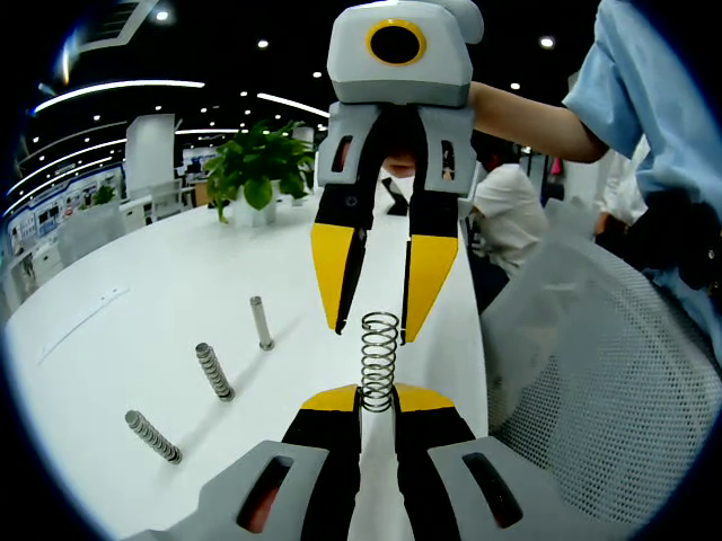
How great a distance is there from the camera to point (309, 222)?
2.201ft

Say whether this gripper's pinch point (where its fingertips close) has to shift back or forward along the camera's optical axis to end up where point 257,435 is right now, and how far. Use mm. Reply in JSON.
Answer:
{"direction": "forward", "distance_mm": 22}

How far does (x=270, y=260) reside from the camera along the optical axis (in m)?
0.418

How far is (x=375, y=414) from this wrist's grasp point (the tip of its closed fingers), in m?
0.078

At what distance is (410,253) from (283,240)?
478 mm

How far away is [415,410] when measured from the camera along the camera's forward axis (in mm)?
77

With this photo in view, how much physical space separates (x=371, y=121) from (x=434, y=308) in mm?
256

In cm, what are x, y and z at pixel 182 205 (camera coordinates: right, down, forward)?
(-238.2, -86.1, 224.0)

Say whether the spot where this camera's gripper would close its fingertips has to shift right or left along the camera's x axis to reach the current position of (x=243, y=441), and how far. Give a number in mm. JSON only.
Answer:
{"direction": "left", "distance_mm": 100}

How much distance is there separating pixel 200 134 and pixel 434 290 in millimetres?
6821

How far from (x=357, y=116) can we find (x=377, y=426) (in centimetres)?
21.4

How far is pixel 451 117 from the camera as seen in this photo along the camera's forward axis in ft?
0.350

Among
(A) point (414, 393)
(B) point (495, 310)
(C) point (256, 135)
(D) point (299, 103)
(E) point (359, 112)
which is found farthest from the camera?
(D) point (299, 103)

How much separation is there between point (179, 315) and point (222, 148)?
51.2 cm

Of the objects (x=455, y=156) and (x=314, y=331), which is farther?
(x=314, y=331)

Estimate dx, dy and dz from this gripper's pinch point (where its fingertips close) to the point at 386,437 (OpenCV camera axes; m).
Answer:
(0.008, 0.066, 0.035)

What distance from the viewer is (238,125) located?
4.616 m

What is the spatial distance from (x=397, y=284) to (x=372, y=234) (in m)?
0.252

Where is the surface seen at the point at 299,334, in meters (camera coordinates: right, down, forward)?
(-0.079, 0.067, 0.252)

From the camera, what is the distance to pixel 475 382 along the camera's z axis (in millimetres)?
199

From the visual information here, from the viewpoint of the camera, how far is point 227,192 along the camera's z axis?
541 millimetres

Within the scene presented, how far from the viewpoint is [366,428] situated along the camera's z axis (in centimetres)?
15.7

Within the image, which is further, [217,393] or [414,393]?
[217,393]

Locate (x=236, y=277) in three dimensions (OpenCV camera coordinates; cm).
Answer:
(-22.2, 0.7, 35.2)

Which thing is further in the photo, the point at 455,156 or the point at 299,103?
the point at 299,103

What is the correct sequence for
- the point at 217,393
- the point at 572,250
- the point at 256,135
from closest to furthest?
the point at 217,393
the point at 572,250
the point at 256,135

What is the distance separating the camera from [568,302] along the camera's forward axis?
182mm
